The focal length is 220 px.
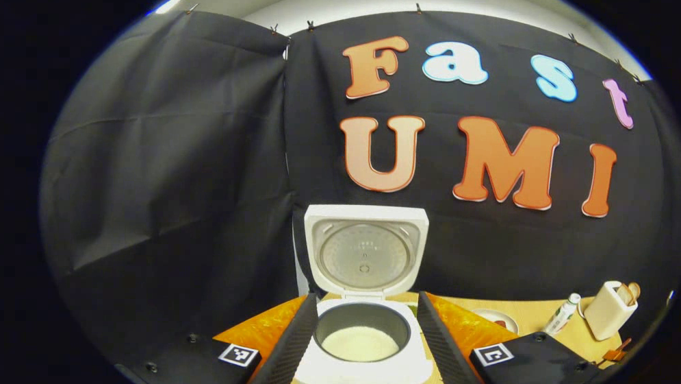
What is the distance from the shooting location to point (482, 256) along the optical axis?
62.2 cm

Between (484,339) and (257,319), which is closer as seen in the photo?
(484,339)

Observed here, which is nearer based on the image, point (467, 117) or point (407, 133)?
point (467, 117)

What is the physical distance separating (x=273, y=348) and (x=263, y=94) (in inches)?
41.48

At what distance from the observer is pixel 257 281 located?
0.841 meters

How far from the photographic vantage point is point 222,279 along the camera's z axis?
687mm

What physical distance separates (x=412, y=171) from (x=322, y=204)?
44.5 centimetres

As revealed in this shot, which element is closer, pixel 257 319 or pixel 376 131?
pixel 257 319

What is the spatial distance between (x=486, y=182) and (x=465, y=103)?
0.311 meters

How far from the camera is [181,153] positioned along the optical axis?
567 mm

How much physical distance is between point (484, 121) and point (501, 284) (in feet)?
2.220

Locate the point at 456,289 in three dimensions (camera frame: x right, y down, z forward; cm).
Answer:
(44.3, 42.5, 67.7)

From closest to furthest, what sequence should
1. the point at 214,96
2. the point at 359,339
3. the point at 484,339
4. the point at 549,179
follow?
the point at 484,339 → the point at 359,339 → the point at 549,179 → the point at 214,96

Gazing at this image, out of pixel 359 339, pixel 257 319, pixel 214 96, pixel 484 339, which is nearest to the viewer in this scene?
pixel 484 339

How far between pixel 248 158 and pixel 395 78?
0.676 metres

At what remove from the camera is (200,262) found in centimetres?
61.7

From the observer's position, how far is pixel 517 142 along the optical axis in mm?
521

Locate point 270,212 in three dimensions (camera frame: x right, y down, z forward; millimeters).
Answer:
(-315, 101, 933)

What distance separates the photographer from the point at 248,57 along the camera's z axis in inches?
30.59

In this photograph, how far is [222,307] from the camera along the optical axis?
659mm

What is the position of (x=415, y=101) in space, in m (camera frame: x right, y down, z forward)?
(0.257, -0.371, 0.689)

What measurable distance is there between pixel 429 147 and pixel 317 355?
0.729 meters

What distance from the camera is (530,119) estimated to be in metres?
0.479
